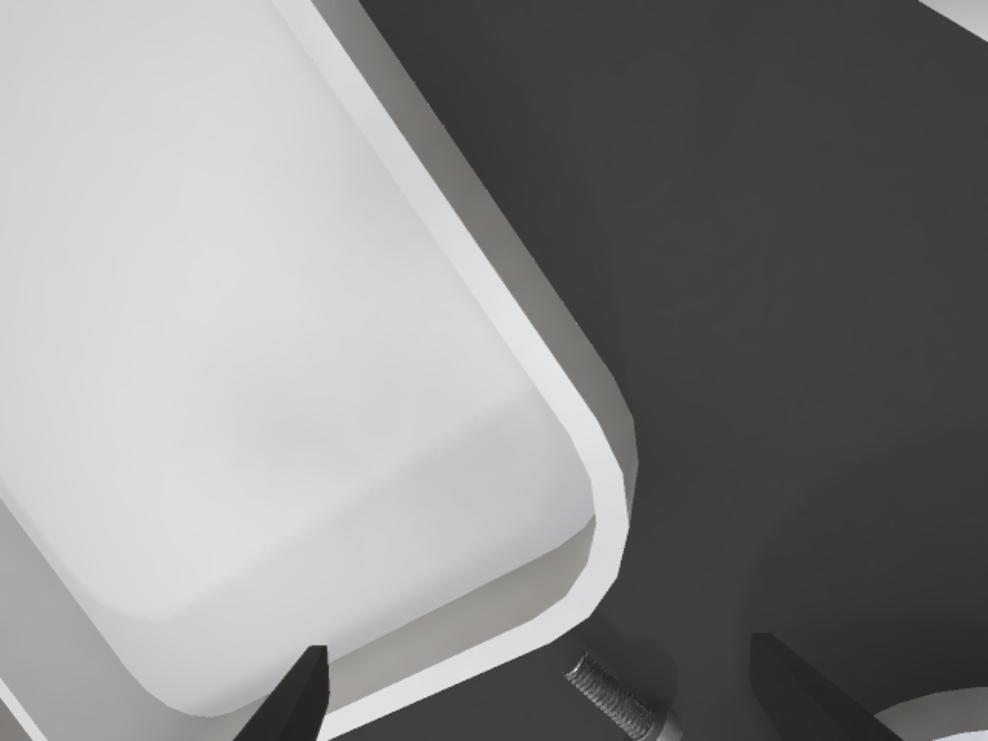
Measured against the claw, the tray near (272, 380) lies left.
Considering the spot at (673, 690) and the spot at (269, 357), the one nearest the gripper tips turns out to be the spot at (673, 690).
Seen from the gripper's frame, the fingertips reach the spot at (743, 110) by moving 2.1 inches to the right, 4.4 inches up and 1.8 inches forward.
